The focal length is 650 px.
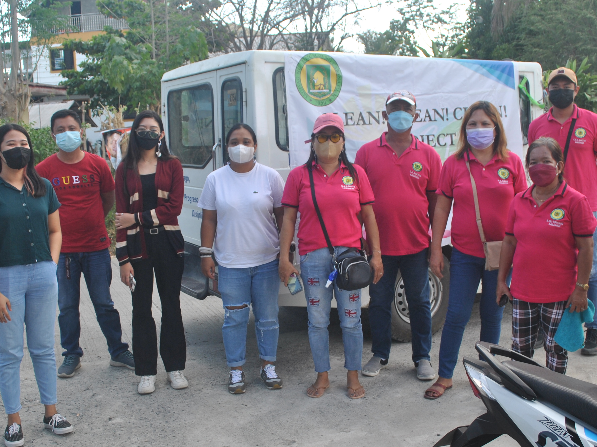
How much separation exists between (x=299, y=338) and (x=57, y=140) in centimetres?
253

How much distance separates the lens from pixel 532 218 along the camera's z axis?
11.3ft

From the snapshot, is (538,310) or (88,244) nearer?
(538,310)

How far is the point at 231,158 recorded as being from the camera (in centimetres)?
416

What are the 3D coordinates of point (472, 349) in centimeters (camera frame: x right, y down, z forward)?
(135, 98, 509)

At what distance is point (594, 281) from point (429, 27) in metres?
21.7

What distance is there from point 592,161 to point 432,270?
1550 millimetres

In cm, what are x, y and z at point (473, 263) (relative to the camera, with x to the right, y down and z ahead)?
(109, 25, 411)

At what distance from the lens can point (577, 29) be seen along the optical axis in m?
19.9

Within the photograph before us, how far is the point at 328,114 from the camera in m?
4.14

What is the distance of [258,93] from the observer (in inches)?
178

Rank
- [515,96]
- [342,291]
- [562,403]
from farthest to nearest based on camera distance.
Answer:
[515,96], [342,291], [562,403]

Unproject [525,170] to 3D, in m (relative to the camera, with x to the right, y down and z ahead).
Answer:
(1.72, -0.40, 5.03)

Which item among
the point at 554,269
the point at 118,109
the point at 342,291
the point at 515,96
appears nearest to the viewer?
the point at 554,269

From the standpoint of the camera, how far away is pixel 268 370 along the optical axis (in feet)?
14.6

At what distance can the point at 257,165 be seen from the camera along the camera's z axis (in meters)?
4.28

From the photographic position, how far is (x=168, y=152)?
4346 millimetres

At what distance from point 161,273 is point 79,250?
27.7 inches

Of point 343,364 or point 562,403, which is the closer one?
point 562,403

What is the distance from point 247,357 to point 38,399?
156 cm

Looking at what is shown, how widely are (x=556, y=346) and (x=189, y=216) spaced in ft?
10.1

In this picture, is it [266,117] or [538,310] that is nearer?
[538,310]

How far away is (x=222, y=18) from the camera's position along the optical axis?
2211 centimetres
